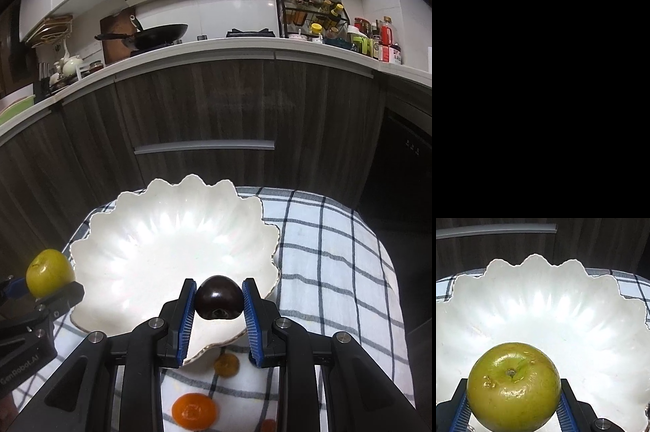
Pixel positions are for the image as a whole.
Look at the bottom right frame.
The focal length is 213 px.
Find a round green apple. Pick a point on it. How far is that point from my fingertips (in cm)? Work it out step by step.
Where the fingertips would meet: at (512, 384), depth: about 13.1 cm
Round green apple: at (513, 389), depth: about 8.7 cm
Forward = object depth - fingertip depth = 8.7 - 13.1 = -4.4 cm
Right of the fingertips: about 0.1 cm
Down from the fingertips: about -1.0 cm
Straight-line distance = sqrt(forward^2 + right^2 + down^2) = sqrt((-4.4)^2 + 0.1^2 + (-1.0)^2) = 4.5 cm
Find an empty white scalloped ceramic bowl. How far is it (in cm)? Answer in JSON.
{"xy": [585, 322], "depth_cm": 30.4}
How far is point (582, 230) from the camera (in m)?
0.723
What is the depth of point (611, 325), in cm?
28.4
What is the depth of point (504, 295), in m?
0.313
